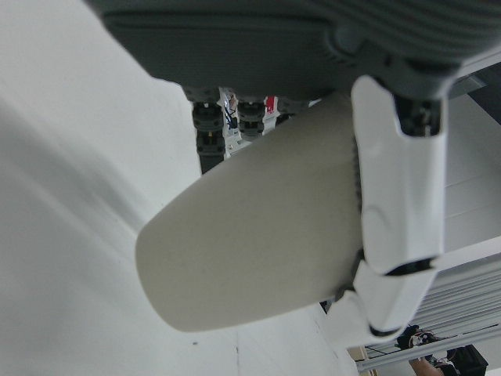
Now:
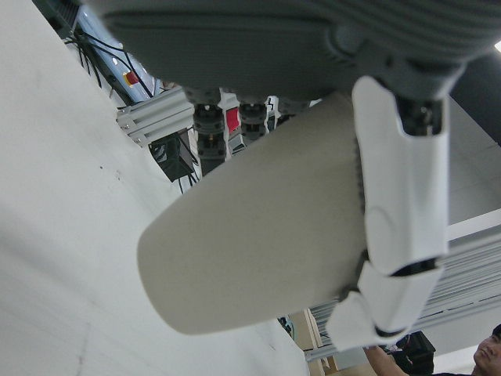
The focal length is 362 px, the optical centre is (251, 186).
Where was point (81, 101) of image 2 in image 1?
hidden
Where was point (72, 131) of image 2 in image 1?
hidden
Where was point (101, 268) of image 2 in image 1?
hidden
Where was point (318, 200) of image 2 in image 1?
moved
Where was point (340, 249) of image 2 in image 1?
moved
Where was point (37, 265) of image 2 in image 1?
hidden
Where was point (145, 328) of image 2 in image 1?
[266, 329]
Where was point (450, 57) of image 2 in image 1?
on the gripper
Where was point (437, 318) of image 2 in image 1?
[490, 332]
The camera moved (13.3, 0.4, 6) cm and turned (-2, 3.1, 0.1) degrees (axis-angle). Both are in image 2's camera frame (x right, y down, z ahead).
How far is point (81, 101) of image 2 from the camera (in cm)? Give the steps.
Same point in image 1: hidden, so can't triangulate
Estimated depth ≈ 52.1 cm
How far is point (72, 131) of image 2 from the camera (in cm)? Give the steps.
Same point in image 1: hidden, so can't triangulate
Estimated depth ≈ 47.5 cm
